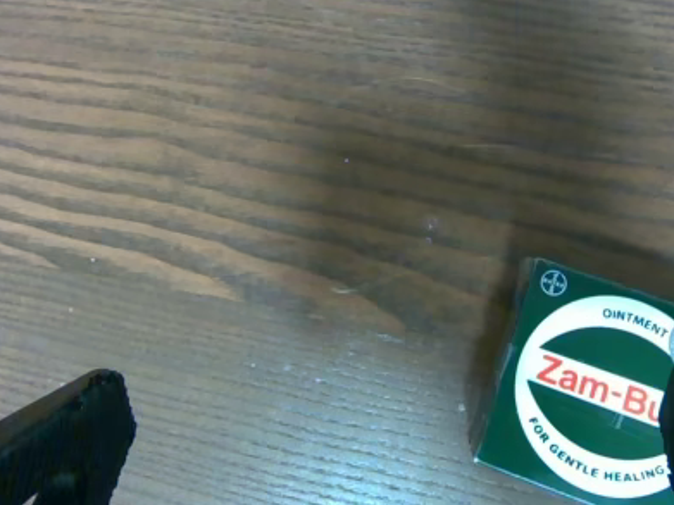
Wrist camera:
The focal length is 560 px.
lateral offset of the green Zam-Buk box @ (602, 338) from the gripper fingers (cm)? Leave out the unit. Use signs: + is left. Answer: -6.5
If the end effector travels 2 cm straight along where it's pointed, does it stop short of the green Zam-Buk box @ (602, 338)? Yes or no? Answer: Yes.
